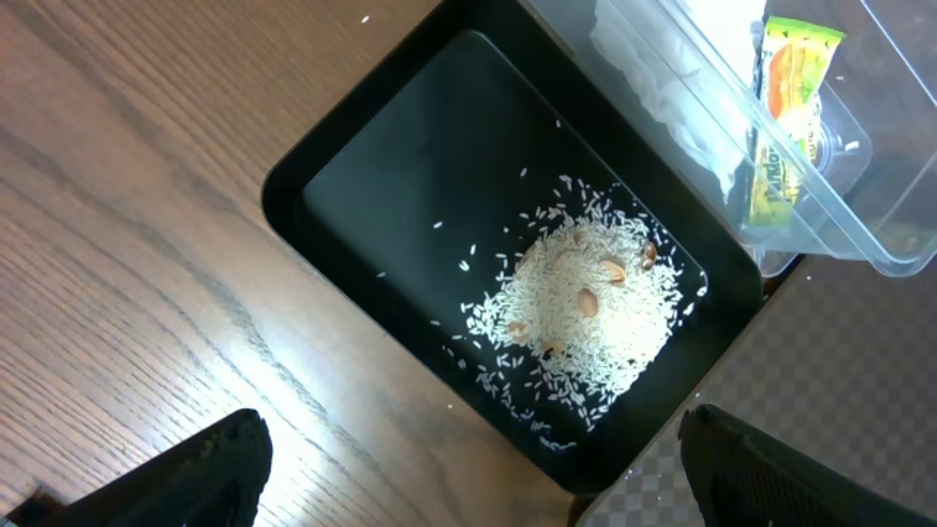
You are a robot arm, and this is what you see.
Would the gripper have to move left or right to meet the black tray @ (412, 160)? left
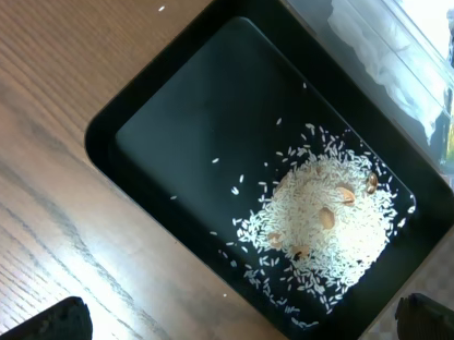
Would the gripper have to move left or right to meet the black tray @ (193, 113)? left
